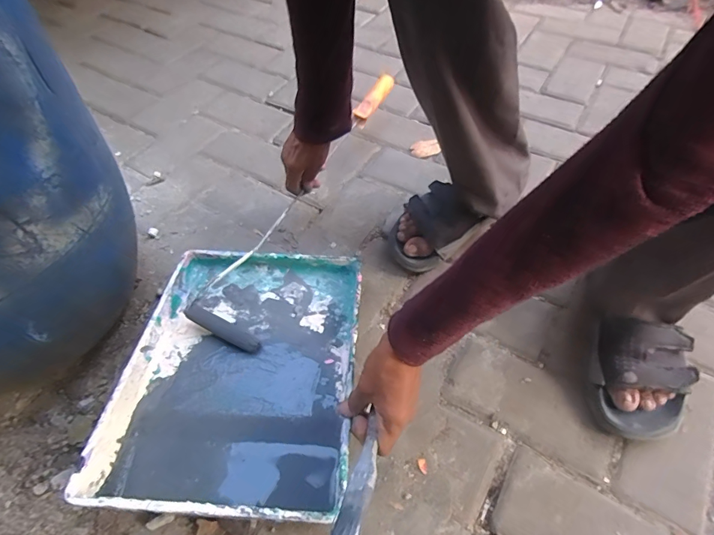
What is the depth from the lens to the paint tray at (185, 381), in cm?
53.1
